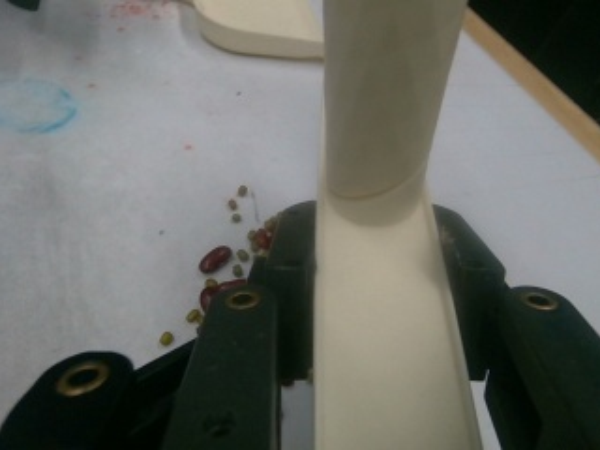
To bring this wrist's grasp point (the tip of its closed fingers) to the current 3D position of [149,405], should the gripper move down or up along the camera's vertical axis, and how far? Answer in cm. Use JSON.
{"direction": "down", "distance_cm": 2.2}

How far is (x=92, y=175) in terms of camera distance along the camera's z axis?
0.667ft

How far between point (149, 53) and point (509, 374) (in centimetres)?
28.6

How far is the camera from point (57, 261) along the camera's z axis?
0.172 meters

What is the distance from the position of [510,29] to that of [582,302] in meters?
1.361

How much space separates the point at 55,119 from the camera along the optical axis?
22.2cm

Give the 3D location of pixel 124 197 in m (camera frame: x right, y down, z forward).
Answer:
(-0.082, -0.013, 0.199)

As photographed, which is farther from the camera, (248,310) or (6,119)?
(6,119)

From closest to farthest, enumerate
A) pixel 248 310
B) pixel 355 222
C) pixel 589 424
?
1. pixel 589 424
2. pixel 248 310
3. pixel 355 222

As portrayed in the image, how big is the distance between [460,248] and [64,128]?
0.698ft

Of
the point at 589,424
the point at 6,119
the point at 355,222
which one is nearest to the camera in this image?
the point at 589,424

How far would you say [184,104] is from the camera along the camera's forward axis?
251 mm

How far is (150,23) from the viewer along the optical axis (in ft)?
0.991

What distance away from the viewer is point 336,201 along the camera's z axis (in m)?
0.097

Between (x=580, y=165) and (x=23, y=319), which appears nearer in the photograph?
(x=23, y=319)

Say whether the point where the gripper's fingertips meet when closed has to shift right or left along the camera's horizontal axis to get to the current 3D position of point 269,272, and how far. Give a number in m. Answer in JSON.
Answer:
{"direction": "left", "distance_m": 0.024}

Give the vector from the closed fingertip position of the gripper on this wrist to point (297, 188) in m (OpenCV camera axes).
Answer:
(-0.019, -0.027, 0.114)

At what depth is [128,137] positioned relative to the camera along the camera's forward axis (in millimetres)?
224

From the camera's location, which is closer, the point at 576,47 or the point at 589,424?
the point at 589,424

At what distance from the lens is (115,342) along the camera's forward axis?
0.156m

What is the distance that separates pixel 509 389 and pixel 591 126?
433mm

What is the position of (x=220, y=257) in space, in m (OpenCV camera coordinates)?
(-0.035, 0.015, 0.185)

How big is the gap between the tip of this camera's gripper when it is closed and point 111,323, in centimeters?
10.6

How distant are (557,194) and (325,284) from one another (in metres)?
0.262

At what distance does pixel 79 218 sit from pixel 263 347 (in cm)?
15.7

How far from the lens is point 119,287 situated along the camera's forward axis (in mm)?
170

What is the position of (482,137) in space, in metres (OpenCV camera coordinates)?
(0.140, -0.067, 0.300)
